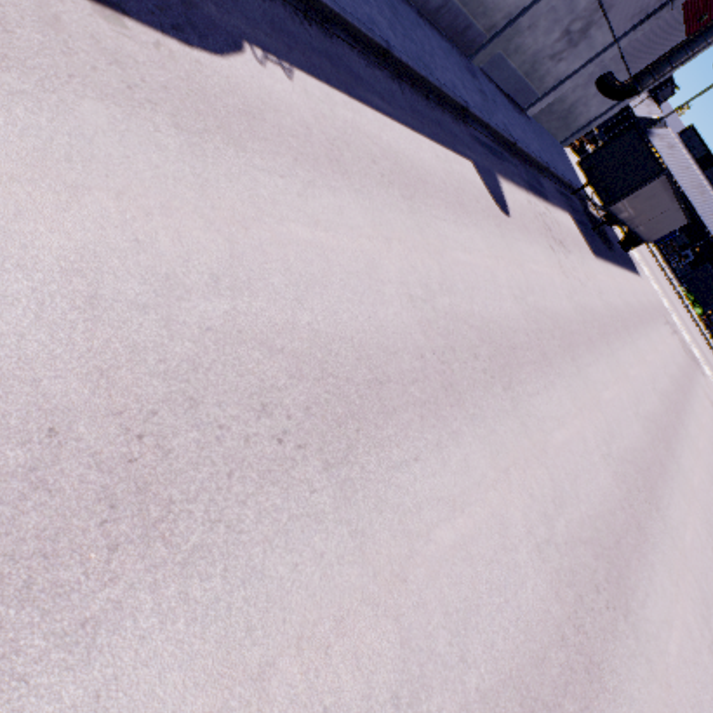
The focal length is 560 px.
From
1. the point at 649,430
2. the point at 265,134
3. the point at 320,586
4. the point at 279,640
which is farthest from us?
the point at 649,430

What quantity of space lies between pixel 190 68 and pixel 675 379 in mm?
25872

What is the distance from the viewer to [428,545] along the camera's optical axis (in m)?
5.61

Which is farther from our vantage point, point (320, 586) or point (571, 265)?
point (571, 265)

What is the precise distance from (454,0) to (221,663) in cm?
2213

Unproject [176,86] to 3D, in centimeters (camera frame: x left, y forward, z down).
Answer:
(198, 594, -297)

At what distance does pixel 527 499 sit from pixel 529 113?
91.3ft

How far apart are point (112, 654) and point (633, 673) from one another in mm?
7577

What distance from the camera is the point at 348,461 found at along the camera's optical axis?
17.2 feet

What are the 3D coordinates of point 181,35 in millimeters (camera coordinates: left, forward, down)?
(2116, 6529, -3874)

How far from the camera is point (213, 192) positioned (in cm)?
556

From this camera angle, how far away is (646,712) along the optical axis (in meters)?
7.61

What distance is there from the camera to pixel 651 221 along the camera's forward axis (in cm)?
3248

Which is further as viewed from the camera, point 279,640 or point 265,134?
point 265,134

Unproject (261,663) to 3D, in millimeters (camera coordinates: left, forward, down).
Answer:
(619, 3605, 1979)

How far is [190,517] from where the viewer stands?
12.1 ft

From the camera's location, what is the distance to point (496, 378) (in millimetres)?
9154

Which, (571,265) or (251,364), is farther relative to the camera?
(571,265)

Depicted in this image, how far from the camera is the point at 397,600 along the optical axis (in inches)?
192

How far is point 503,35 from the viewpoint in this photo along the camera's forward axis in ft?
73.9

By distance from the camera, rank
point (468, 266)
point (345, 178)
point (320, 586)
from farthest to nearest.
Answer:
point (468, 266)
point (345, 178)
point (320, 586)

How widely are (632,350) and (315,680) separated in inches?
783

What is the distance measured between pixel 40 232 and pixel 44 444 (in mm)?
1572
